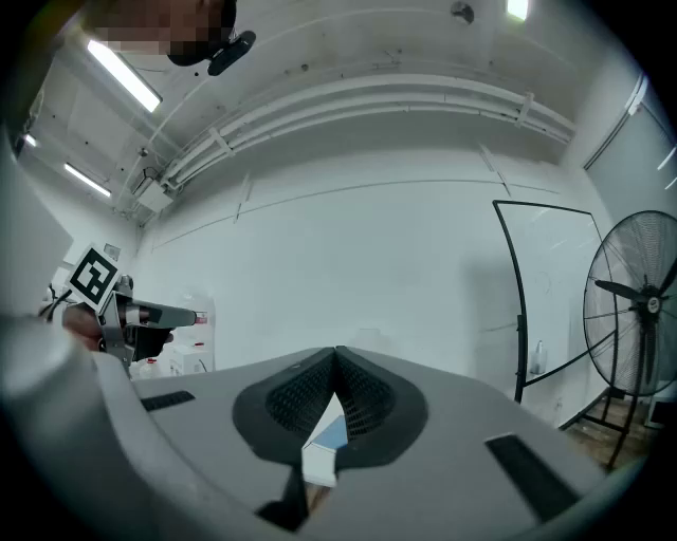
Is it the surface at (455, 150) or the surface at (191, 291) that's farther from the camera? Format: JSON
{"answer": "surface at (191, 291)"}
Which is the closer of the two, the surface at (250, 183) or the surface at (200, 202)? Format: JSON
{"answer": "surface at (250, 183)"}
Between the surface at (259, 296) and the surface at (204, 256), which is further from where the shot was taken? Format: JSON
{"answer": "surface at (204, 256)"}
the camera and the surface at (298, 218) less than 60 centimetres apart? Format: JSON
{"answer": false}
